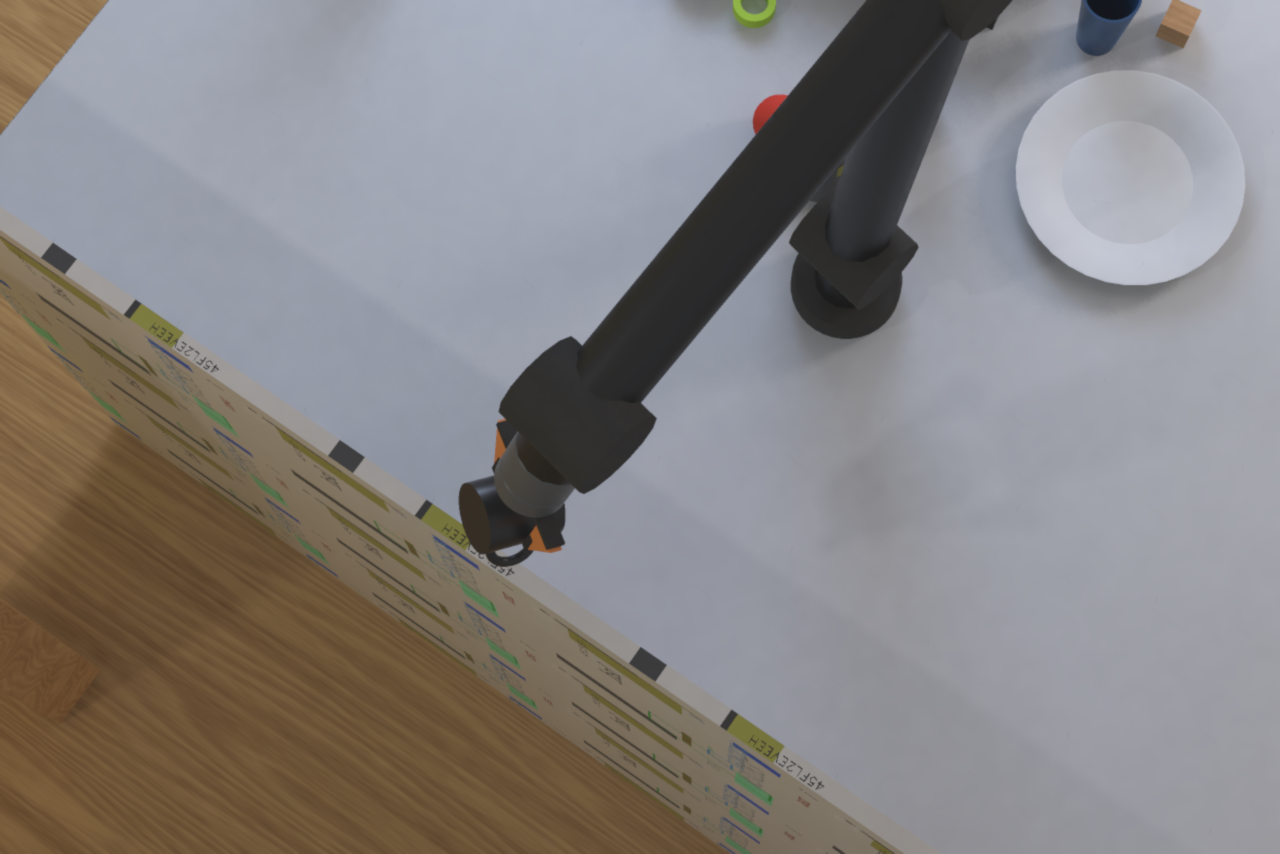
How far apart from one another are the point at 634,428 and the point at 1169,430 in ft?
2.760

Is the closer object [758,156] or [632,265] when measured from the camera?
[758,156]

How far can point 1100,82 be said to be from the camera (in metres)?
2.781

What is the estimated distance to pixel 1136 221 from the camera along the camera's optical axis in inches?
108.44

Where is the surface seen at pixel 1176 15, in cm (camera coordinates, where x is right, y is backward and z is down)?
(60.3, -278.3, -46.3)

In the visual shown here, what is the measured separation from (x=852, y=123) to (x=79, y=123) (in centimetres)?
112.3

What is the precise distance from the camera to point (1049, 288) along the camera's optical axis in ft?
8.993

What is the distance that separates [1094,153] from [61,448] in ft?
5.537

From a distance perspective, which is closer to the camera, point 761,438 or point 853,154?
point 853,154

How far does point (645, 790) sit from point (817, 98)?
1.663 m

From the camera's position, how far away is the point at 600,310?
9.005ft

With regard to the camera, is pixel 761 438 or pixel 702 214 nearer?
pixel 702 214

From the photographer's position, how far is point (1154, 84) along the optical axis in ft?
9.118

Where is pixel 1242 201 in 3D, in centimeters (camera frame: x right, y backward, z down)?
(66.7, -273.9, -24.9)

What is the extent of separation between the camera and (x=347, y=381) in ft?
8.955

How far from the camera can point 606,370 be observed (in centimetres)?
208.7

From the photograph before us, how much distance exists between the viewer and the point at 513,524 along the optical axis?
2.277 meters
